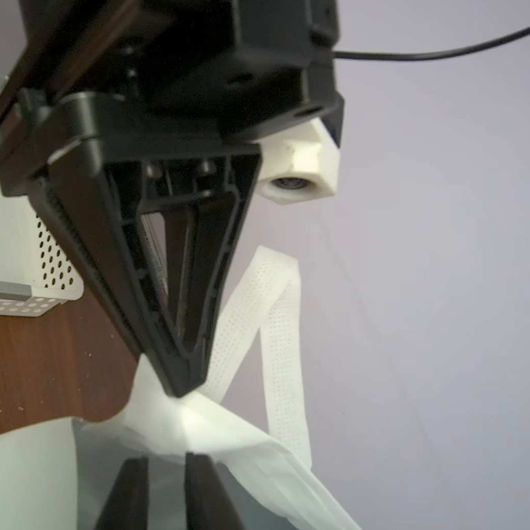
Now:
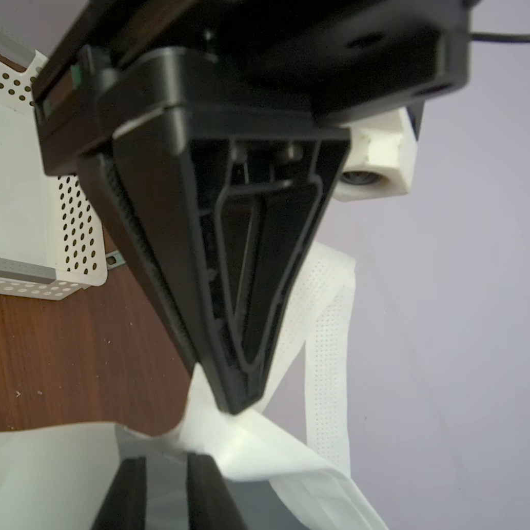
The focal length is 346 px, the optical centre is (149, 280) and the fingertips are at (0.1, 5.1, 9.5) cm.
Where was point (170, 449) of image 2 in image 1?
[121, 431]
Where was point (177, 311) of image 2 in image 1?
[119, 308]
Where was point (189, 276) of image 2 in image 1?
[122, 277]
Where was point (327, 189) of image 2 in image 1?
[245, 195]
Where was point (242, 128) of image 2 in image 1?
[154, 150]
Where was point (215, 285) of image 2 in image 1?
[145, 282]
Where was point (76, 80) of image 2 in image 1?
[19, 115]
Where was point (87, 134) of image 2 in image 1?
[30, 160]
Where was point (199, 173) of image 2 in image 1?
[122, 189]
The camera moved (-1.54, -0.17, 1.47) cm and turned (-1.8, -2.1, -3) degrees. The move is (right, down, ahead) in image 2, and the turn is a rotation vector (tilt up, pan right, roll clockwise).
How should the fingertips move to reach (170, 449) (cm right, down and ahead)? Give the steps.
Match in image 1: (121, 431)
Lens distortion: small
Without the rotation = (121, 431) rotated by (1.8, 2.1, 3) degrees = (127, 417)
Shift in x = 127 - 170 = -43 px
Pixels from centre = 127 - 149 = -22 px
Depth = (focal length * move right - pixels from centre * move ahead) / shift = (346 * (-1.54) - (-22) * 1.47) / (-43) = (-532.84 - (-32.34)) / (-43) = -500.5 / (-43) = 11.6 cm
Right of the camera: about 0.7 cm
Down from the camera: about 5.3 cm
Offset = (right, down, depth) - fingertips = (0.7, 5.3, 11.6) - (0.1, 5.1, 9.5) = (0.6, 0.2, 2.1) cm
Between the fingers? no
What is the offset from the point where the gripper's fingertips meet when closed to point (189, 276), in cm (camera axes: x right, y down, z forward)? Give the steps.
Match in image 1: (122, 277)
Lens distortion: small
Without the rotation = (122, 277) rotated by (1.8, 2.1, 3) degrees = (135, 265)
Shift in x = 135 - 189 = -54 px
Pixels from centre = 135 - 149 = -14 px
Depth = (focal length * move right - pixels from centre * move ahead) / shift = (346 * (-1.54) - (-14) * 1.47) / (-54) = (-532.84 - (-20.58)) / (-54) = -512.26 / (-54) = 9.5 cm
Right of the camera = (x - centre x) * depth / focal length = (189 - 149) * 9.5 / 346 = 1.1 cm
Down from the camera = (y - centre y) * depth / focal length = (276 - 280) * 9.5 / 346 = -0.1 cm
Offset = (right, down, depth) - fingertips = (1.1, -0.1, 9.5) - (0.1, 5.1, 9.5) = (1.0, -5.2, 0.0) cm
Between the fingers? no
